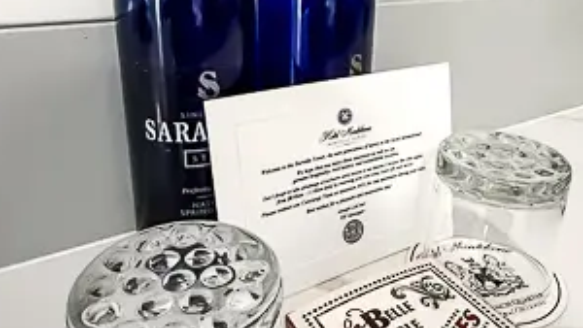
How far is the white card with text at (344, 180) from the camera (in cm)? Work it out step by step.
Edge pixels: (207, 130), (452, 130)
Physical size ≈ 17.5 cm
Size in pixels = 452 − 207 = 245 px
Focal length ≈ 550 px
Distance from the camera = focal length × physical size ÷ size in pixels = 550 × 17.5 ÷ 245 = 39.3 cm
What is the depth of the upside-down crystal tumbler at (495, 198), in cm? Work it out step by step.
Edge pixels: (436, 171), (572, 171)
Physical size ≈ 10.5 cm
Size in pixels = 572 − 436 = 136 px
Distance from the camera = focal length × physical size ÷ size in pixels = 550 × 10.5 ÷ 136 = 42.5 cm
